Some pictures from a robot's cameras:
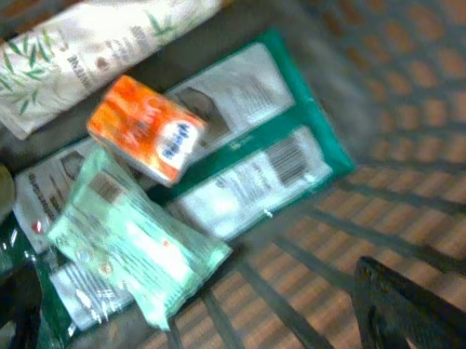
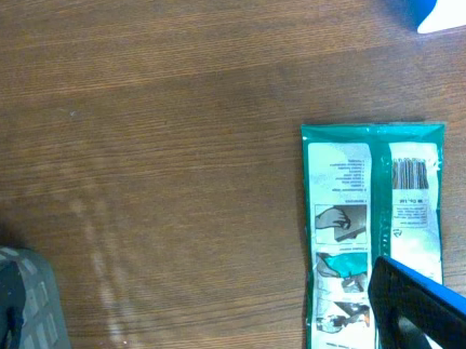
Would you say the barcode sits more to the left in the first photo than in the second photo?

Yes

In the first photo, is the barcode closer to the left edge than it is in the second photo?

Yes

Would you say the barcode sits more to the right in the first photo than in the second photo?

No

